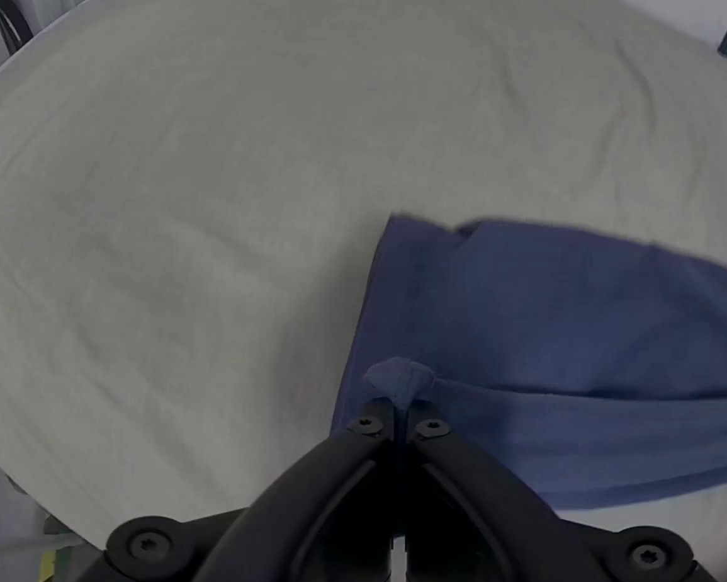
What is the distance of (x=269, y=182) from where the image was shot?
0.20 meters

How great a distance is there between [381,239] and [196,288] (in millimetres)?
98

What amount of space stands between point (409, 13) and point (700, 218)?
362 millimetres

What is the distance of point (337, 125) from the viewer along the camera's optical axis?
0.737 ft

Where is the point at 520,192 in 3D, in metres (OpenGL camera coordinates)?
(0.097, 0.060, -0.202)

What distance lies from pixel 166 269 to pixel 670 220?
1.107 ft

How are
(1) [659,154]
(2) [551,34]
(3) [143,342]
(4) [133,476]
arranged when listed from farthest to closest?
(2) [551,34], (1) [659,154], (3) [143,342], (4) [133,476]

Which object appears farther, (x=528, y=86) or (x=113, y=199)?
(x=528, y=86)

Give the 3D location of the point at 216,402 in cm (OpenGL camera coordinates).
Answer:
(-6.6, -5.1, -15.0)

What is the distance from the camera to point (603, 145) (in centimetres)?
22.7

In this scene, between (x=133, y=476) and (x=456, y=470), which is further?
(x=133, y=476)

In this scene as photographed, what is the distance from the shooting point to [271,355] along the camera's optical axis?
160 millimetres

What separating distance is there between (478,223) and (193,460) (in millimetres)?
187

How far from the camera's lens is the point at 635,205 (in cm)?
20.1

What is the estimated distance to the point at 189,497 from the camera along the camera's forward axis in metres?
0.13

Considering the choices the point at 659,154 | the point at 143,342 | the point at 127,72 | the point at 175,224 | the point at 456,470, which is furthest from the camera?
the point at 127,72

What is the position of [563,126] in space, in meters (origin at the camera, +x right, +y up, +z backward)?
(0.159, 0.130, -0.234)

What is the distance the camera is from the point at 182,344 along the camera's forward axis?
0.16 metres

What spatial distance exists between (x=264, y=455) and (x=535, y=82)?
1.129 ft

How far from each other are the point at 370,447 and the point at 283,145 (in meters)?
0.19

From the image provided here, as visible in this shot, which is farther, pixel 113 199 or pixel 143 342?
pixel 113 199

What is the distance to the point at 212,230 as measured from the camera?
186 mm

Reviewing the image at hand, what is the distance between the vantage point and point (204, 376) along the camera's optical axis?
154 millimetres
